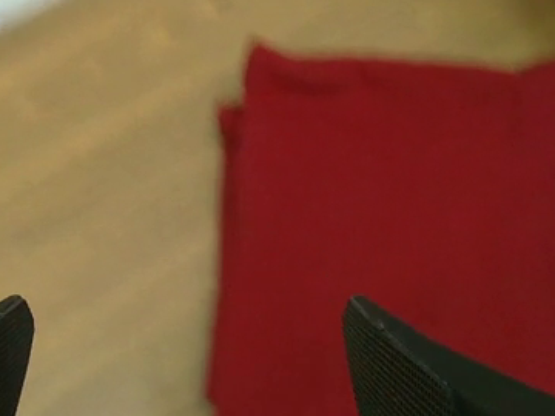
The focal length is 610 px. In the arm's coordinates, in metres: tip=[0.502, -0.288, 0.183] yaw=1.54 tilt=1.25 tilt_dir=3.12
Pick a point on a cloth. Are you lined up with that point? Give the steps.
Cloth: pixel (511, 211)
Spot straight below the gripper: (204, 390)
Offset right in the picture ≈ 0.162 m
Offset up in the picture ≈ 0.089 m
Picture right, in the arm's axes = (cos(yaw), sin(yaw)) = (cos(1.54), sin(1.54)) = (0.031, 1.000)
Picture up, in the arm's axes = (-sin(yaw), cos(yaw)) = (-1.000, 0.031)
Move = offset right × picture right + offset up × picture up = 0.162 × (0.031, 1.000) + 0.089 × (-1.000, 0.031) = (-0.084, 0.165) m
Target = tip + move = (0.502, -0.288) + (-0.084, 0.165) = (0.418, -0.123) m
Distance to move = √((-0.084)² + 0.165²) = 0.185 m
Lined up (within 0.02 m)? 0.185 ≥ 0.02, so no
